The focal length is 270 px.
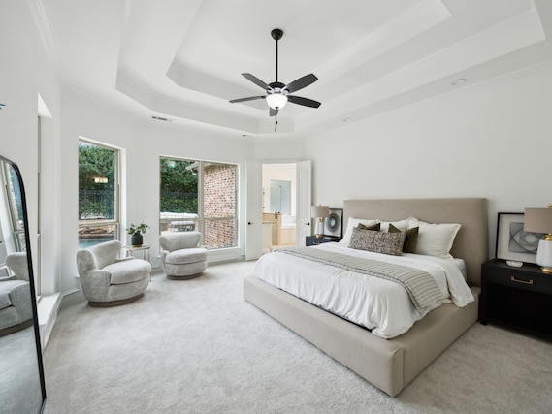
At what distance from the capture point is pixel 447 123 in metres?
3.55

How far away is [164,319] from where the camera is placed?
10.1ft

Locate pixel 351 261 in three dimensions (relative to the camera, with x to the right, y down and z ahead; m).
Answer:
(0.80, 0.57, 2.75)

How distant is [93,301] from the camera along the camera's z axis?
11.2ft

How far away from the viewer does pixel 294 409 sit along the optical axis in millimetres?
1731

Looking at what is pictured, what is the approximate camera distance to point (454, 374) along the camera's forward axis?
2009mm

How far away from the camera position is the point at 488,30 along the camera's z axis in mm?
2625

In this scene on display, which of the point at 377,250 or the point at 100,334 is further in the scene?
the point at 377,250

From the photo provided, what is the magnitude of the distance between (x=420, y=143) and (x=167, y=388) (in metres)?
4.16

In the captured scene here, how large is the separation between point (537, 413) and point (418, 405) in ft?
2.38

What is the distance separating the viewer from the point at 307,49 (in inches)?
129

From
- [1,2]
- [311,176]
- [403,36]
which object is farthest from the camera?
[311,176]

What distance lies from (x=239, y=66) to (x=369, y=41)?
172cm

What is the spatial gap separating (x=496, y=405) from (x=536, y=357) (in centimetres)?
94

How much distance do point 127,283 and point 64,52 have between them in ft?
8.70

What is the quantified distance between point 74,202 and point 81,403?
2.79 metres

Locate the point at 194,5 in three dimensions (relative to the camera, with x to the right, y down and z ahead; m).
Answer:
(-0.70, -1.74, 2.33)

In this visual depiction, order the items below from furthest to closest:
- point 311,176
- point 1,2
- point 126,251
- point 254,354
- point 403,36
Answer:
point 311,176 > point 126,251 > point 403,36 > point 254,354 > point 1,2

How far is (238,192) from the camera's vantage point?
619 centimetres

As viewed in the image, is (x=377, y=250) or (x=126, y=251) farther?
(x=126, y=251)

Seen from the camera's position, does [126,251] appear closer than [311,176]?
Yes

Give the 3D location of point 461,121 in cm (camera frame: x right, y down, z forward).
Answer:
(246, -113, 342)

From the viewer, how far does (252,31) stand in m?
2.96
